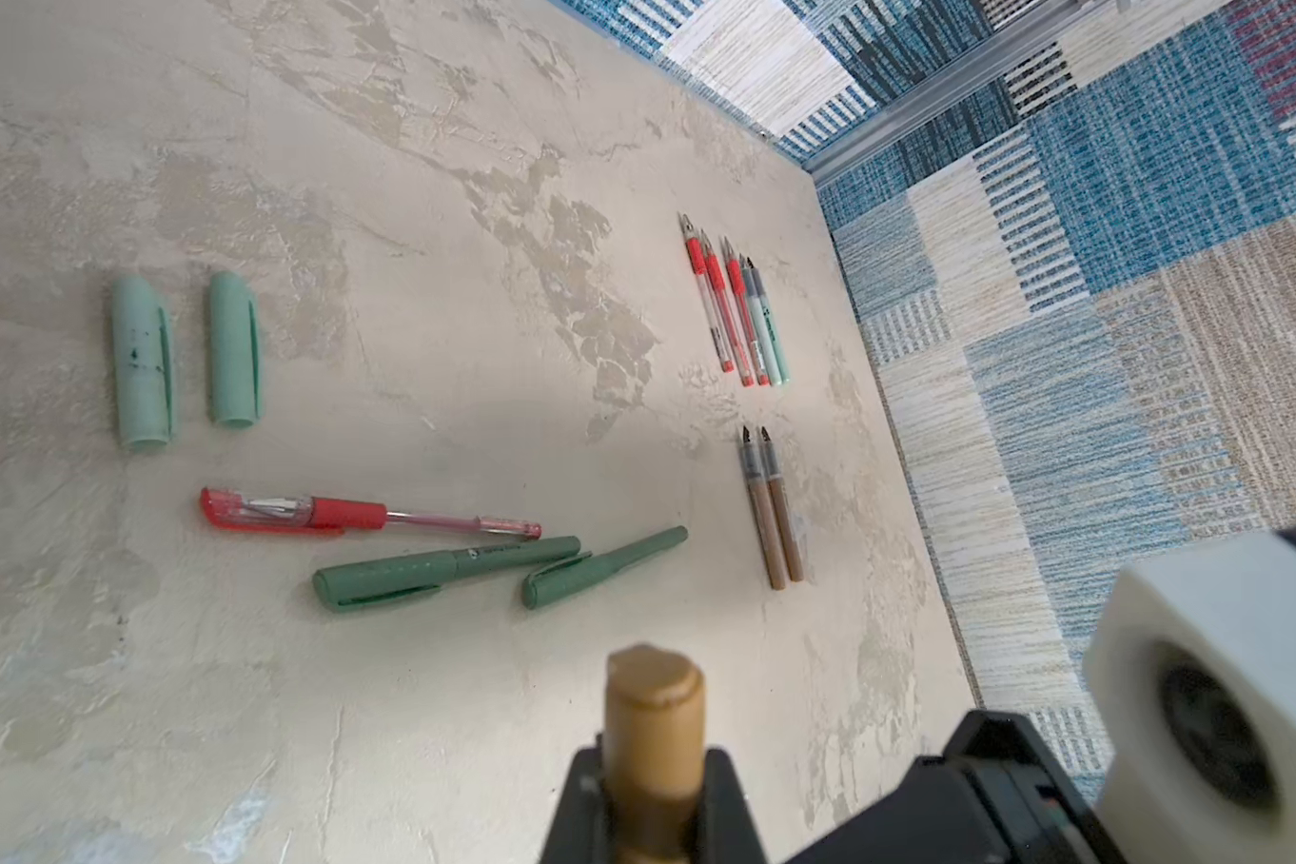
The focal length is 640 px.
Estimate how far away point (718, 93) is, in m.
0.734
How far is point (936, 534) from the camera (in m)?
0.835
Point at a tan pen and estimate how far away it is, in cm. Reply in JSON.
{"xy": [773, 471], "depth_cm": 54.4}
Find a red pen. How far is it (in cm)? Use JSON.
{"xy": [233, 510], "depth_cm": 23.3}
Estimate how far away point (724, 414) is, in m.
0.522
